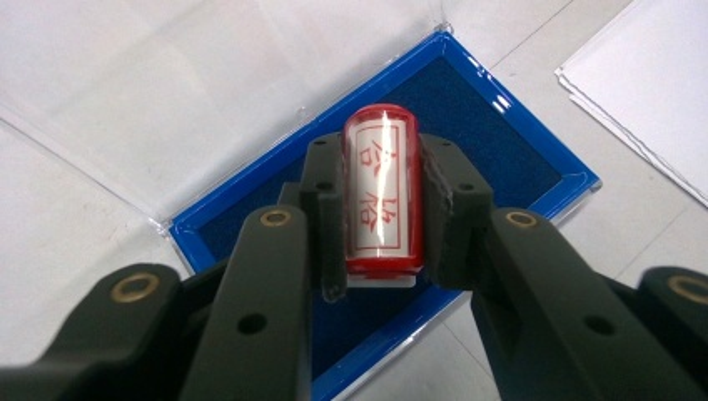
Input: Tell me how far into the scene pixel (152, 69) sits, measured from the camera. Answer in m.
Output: 0.170
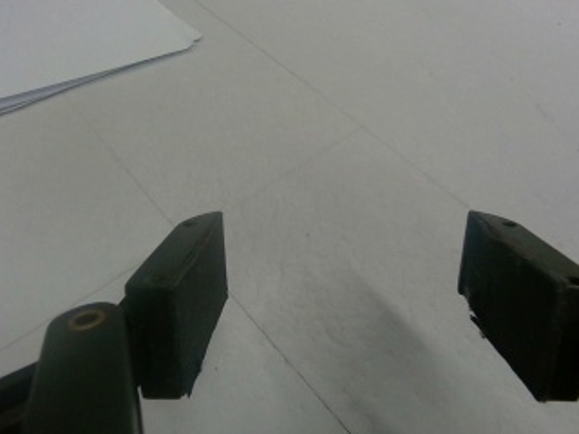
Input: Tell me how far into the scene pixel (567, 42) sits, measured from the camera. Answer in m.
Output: 0.233
